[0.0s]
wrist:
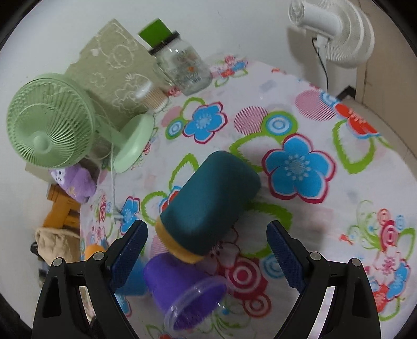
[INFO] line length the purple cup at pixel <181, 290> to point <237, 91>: 29.8 centimeters
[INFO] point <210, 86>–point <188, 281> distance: 34.0 centimeters
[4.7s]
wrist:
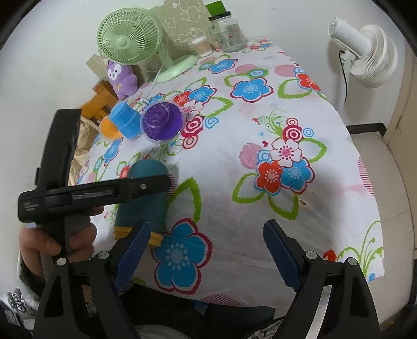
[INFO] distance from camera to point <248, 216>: 16.1 centimeters
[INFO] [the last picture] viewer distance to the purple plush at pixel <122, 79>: 53.0 centimeters
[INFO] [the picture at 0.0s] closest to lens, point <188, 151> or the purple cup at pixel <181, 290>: the purple cup at pixel <181, 290>
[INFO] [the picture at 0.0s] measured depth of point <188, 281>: 11.2 centimeters
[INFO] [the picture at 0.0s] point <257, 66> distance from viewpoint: 27.0 centimeters
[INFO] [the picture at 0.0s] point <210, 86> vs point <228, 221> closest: point <228, 221>
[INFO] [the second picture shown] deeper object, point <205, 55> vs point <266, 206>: point <205, 55>
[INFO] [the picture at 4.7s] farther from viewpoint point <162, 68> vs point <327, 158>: point <162, 68>
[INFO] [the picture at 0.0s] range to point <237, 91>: 26.5 centimeters
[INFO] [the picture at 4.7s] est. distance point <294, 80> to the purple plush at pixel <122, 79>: 62.6 centimeters
